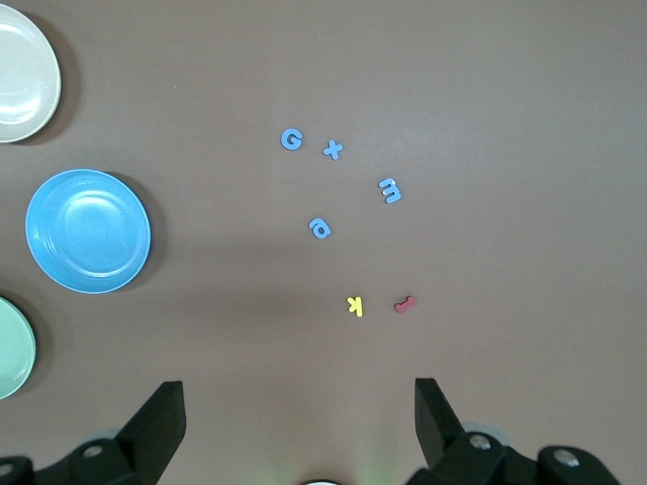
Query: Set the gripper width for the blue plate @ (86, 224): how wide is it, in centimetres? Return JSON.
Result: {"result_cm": 19.9}
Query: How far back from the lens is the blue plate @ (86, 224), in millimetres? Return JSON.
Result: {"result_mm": 626}
